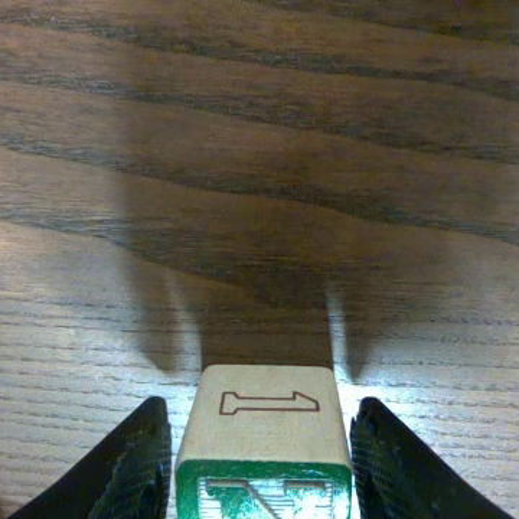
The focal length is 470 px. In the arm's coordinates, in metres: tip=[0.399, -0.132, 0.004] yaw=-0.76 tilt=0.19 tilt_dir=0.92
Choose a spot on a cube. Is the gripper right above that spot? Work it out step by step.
Cube: pixel (264, 467)
Going straight down, the gripper lands at: (252, 425)
Gap right in the image ≈ 0.002 m
Gap up in the image ≈ 0.005 m (measured parallel to the ground, though from here the point appears below the landing spot)
Image right, in the arm's axes = (cos(yaw), sin(yaw)) = (cos(-0.76), sin(-0.76)) = (0.725, -0.689)
Image up, in the arm's axes = (-sin(yaw), cos(yaw)) = (0.689, 0.725)
Move = gap right × image right + gap up × image up = 0.002 × (0.725, -0.689) + 0.005 × (0.689, 0.725) = (0.005, 0.002) m
New position = tip + move = (0.399, -0.132) + (0.005, 0.002) = (0.404, -0.130) m
Length of the move = √(0.005² + 0.002²) = 0.005 m
Lined up (within 0.02 m)? 0.005 < 0.02, so yes
